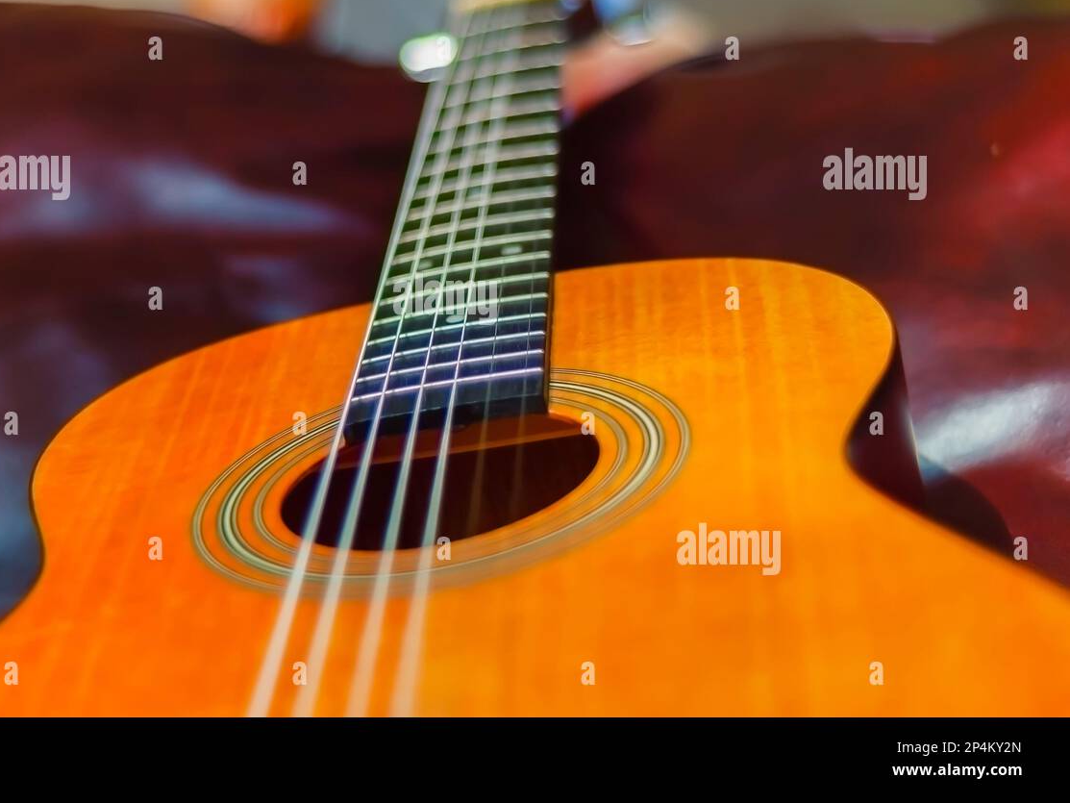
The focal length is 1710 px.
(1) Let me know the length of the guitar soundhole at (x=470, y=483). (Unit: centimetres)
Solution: 8.9 cm
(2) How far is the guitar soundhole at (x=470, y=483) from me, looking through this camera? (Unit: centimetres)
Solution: 47.4 cm
